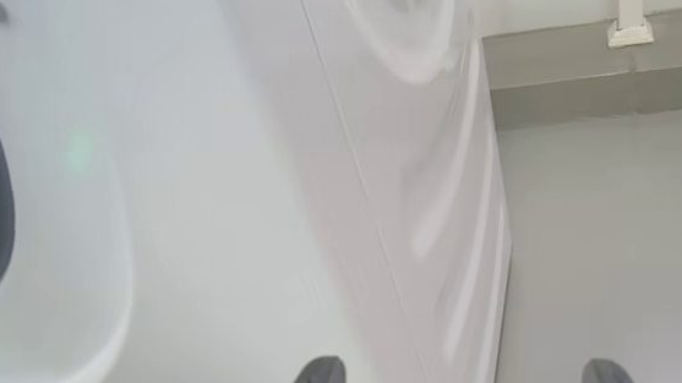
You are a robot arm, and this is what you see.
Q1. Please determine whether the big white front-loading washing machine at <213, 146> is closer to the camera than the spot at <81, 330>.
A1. yes

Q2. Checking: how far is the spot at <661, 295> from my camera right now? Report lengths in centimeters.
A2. 60.5 cm

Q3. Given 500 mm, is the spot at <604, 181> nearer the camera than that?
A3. no

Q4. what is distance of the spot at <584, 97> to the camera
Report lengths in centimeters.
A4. 97.5 cm

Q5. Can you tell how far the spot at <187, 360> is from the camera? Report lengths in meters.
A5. 0.313 m

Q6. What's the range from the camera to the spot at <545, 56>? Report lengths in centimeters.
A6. 108.1 cm

